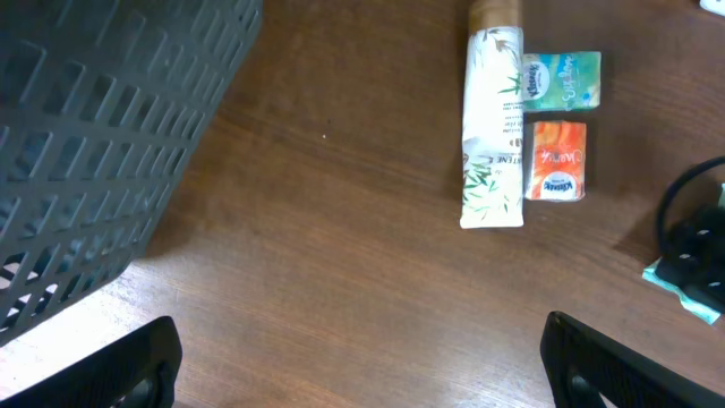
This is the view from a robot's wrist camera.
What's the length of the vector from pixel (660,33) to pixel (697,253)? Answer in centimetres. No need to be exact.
24 centimetres
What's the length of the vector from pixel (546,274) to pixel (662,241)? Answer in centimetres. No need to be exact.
12 centimetres
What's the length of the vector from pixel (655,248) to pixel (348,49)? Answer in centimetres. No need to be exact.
38 centimetres
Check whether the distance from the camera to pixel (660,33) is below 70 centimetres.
Yes
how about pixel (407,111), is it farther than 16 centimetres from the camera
Yes
